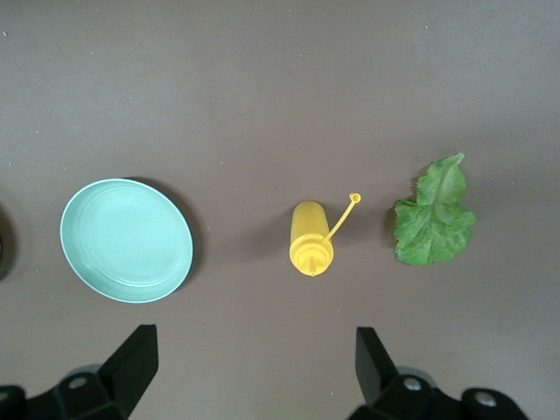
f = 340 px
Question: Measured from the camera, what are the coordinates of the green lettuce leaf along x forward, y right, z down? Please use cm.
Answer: (48.8, 21.8, 3.0)

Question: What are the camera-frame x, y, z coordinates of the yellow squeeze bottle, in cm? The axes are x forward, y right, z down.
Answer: (35.5, 3.1, 4.2)

